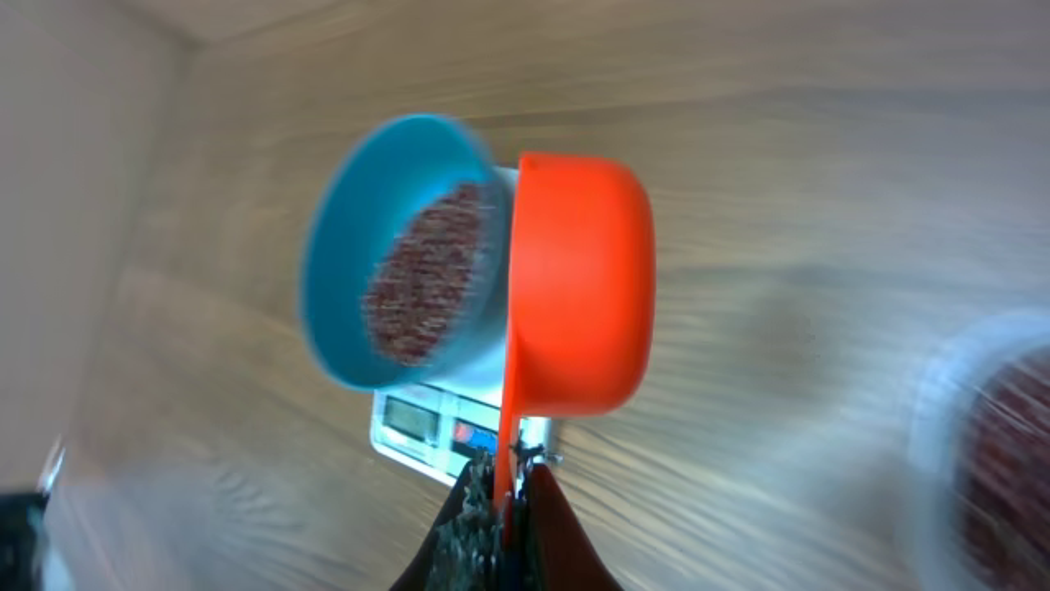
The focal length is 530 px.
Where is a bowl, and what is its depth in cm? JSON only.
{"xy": [420, 155], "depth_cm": 35.4}
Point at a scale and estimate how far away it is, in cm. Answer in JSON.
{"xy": [435, 417], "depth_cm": 37.4}
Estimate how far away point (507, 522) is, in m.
0.073
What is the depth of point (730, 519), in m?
0.271
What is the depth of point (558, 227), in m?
0.104
